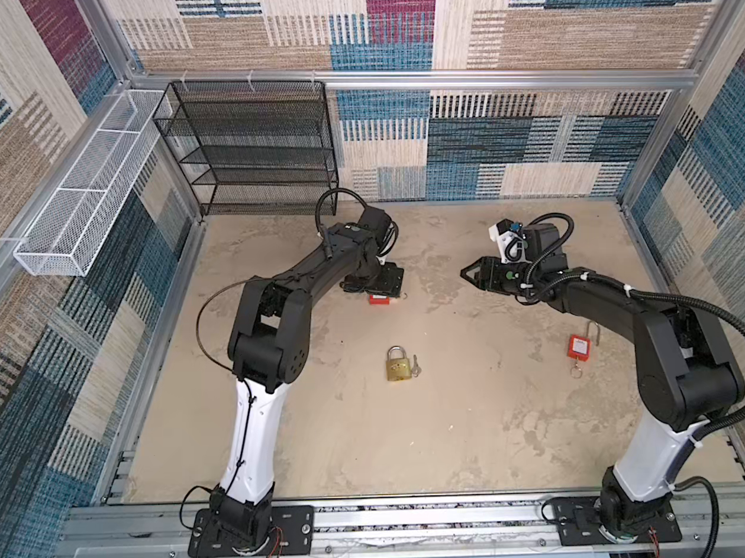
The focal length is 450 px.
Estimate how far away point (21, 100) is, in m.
0.690
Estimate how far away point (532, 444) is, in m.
0.833
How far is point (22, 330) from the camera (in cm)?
67.8
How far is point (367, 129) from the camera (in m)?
1.110
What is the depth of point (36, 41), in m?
0.722
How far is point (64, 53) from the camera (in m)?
0.787
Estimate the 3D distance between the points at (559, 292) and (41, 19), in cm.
95.2
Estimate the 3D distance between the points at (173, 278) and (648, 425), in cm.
106.0
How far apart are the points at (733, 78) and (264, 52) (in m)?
0.948
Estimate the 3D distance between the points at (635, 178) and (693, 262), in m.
0.296
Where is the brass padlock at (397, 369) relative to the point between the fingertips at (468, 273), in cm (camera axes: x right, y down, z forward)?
-15.1, 19.2, -4.7
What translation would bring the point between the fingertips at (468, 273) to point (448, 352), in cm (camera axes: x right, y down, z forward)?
-4.4, 16.4, -1.7
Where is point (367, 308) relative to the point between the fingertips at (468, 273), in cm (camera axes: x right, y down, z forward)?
-22.1, 8.3, 6.7
